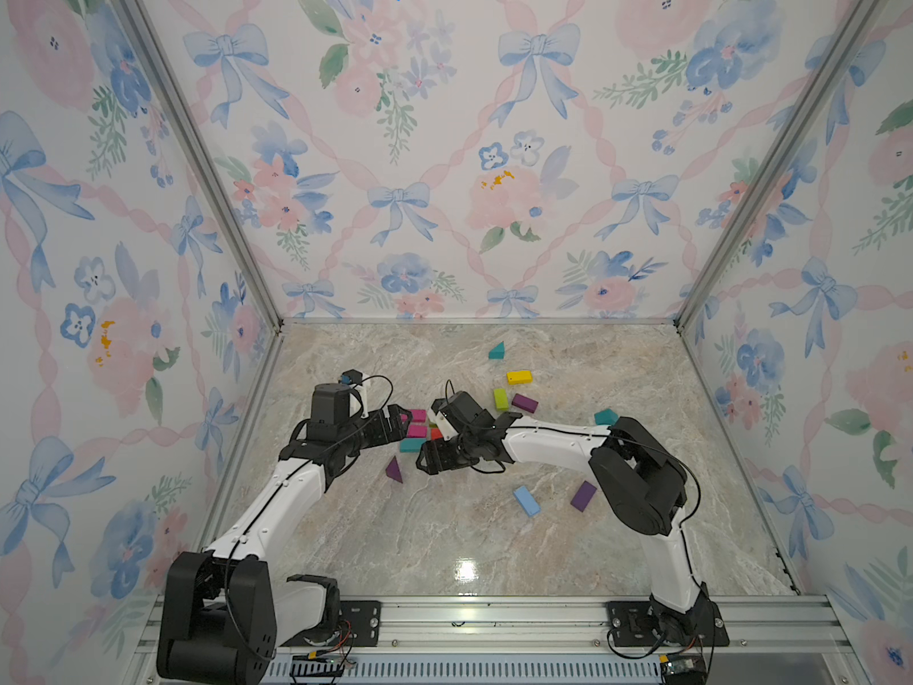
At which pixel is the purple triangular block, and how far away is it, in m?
(393, 470), 0.926 m
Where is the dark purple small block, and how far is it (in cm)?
(529, 405), 105.7 cm
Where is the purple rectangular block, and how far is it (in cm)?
(582, 498), 90.4 cm
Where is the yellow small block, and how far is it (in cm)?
(514, 378), 110.1 cm
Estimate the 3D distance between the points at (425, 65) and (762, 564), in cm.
114.3
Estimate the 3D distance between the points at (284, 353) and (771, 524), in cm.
123.8
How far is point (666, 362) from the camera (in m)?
1.145
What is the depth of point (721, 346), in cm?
109.8
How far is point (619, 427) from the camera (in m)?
0.566
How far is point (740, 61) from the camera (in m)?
0.775
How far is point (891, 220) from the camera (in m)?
0.671
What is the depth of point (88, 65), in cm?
63.7
